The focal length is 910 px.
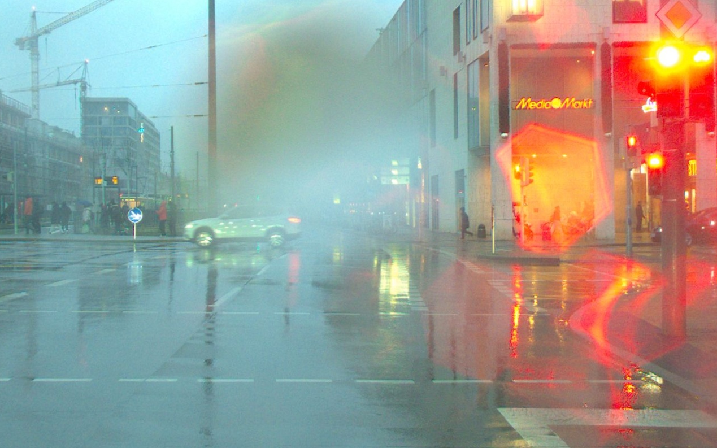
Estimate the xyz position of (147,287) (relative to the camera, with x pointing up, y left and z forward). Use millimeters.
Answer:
(-2611, 9096, 38983)

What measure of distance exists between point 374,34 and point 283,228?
82.2 ft

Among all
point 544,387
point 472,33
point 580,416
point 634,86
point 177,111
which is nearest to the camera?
point 580,416

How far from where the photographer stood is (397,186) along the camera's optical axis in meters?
57.0

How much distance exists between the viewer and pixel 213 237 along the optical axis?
3377cm

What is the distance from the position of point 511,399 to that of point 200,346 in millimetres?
3734

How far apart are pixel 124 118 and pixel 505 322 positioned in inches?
813

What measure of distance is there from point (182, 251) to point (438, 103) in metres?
25.2

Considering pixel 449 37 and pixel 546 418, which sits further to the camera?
pixel 449 37

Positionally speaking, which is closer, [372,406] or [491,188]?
[491,188]

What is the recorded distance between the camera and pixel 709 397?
760 centimetres

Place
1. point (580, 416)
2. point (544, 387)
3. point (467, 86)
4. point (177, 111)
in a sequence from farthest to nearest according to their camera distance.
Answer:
point (467, 86), point (177, 111), point (544, 387), point (580, 416)

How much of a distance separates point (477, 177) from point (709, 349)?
4158 centimetres

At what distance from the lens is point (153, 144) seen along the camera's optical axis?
38910mm

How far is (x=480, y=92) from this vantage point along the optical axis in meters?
48.8

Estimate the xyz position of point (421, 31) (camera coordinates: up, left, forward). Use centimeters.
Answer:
(1125, -383, 5592)

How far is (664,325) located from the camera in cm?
1142

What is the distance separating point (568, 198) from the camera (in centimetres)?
5187

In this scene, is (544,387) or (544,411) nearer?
(544,411)

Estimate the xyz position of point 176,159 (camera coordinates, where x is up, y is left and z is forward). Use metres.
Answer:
(2.66, 7.89, 39.20)

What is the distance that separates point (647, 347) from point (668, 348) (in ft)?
2.08

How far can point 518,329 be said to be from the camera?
49198mm

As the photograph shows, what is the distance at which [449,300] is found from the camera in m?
56.4
